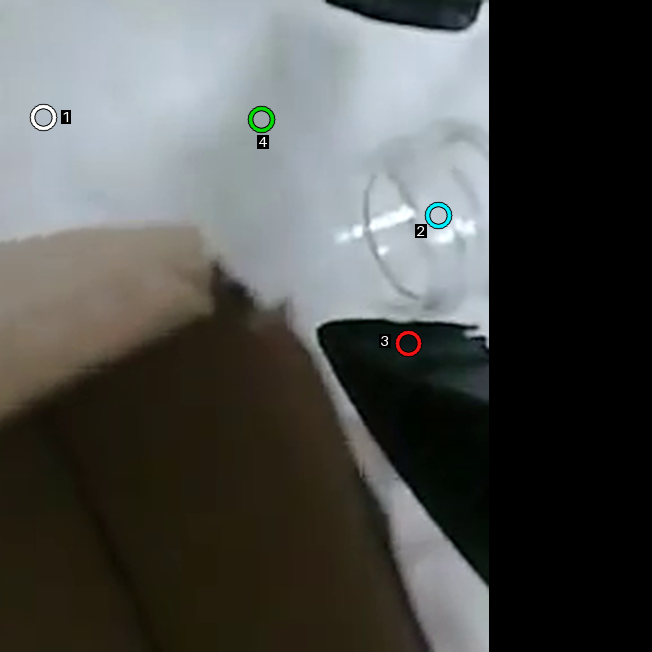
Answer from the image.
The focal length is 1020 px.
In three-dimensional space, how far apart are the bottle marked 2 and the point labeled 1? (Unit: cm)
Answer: 5.7 centimeters
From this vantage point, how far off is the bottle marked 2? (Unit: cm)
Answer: 14.2 centimeters
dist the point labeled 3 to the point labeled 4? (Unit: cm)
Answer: 3.4 centimeters
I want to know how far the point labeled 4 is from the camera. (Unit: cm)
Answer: 12.8 centimeters
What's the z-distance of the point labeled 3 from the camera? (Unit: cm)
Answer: 12.7 centimeters
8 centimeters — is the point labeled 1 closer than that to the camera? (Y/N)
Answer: N
